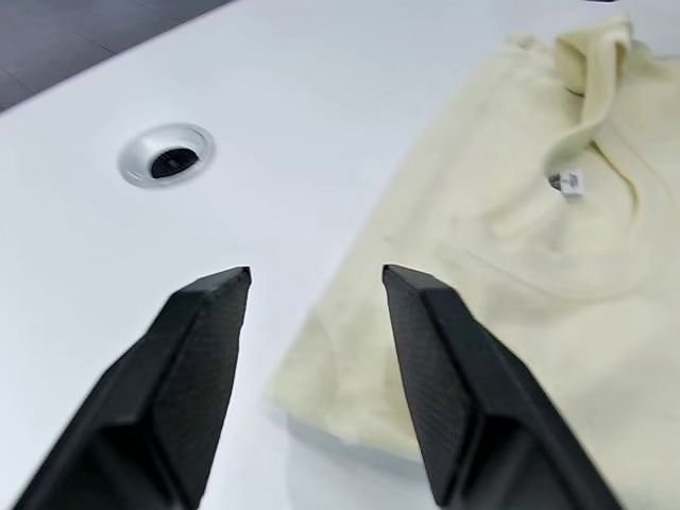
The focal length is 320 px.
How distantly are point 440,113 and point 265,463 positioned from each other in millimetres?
265

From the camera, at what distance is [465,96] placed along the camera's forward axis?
269mm

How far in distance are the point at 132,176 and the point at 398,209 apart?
198 millimetres

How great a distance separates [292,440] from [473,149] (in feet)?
0.708

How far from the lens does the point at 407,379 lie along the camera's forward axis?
82 millimetres

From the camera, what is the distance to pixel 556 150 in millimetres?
216

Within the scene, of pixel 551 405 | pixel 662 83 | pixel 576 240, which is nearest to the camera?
pixel 551 405

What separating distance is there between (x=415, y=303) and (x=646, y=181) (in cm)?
22.2

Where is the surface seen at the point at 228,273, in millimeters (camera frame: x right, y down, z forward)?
(-33, 1, 95)

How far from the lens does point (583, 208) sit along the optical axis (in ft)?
0.620

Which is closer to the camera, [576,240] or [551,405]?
[551,405]

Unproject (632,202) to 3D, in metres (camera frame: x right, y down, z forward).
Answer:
(0.172, -0.041, 0.190)

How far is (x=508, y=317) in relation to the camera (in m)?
0.150

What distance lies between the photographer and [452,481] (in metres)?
0.062

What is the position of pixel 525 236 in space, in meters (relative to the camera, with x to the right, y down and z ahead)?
(0.100, -0.019, 0.175)

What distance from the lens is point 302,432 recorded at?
129mm

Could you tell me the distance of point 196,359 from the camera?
65 mm

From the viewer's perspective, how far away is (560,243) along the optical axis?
0.570 ft

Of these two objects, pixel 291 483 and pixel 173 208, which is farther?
pixel 173 208

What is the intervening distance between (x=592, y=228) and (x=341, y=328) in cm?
15.3

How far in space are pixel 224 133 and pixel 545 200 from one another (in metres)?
0.241

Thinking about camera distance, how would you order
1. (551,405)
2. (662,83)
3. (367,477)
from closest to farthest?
(551,405) → (367,477) → (662,83)
